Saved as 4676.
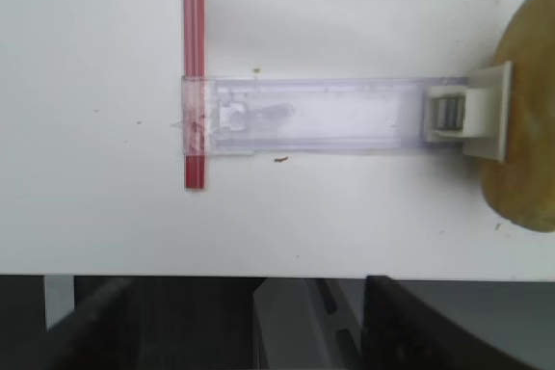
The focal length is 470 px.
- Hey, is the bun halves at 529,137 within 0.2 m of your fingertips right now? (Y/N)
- Y
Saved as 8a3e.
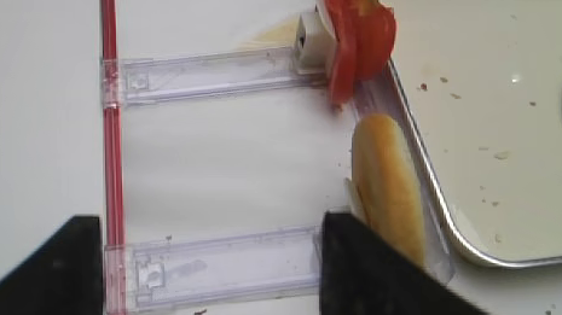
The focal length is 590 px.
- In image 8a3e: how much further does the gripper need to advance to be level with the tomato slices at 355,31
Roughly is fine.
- 0.26 m.
